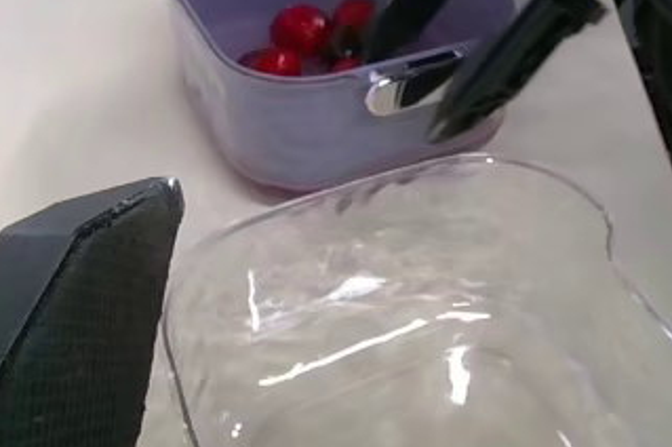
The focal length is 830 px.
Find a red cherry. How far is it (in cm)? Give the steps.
Position in the image: (298, 28)
Endpoints: (275, 18), (328, 39)
Size in the image = √((328 − 275)² + (39 − 18)²) = 57 px
Real size ≈ 2.9 cm
Distance = focal length × real size / size in the image = 830 × 2.9 / 57 = 42.2 cm
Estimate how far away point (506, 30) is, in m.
0.308
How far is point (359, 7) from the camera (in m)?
0.427
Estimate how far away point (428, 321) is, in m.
0.324
